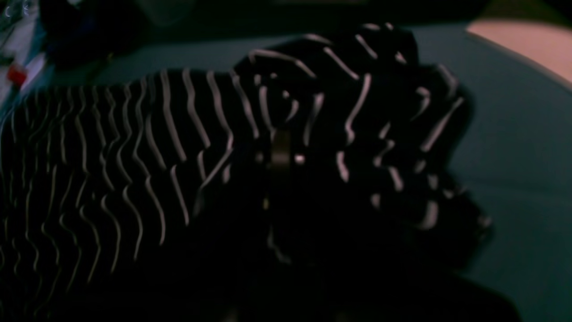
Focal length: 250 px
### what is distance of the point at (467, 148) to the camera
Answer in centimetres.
20 centimeters

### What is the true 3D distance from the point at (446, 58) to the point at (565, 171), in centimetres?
13 centimeters

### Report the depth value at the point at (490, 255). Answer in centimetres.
17 centimeters

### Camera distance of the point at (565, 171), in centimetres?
18 centimeters

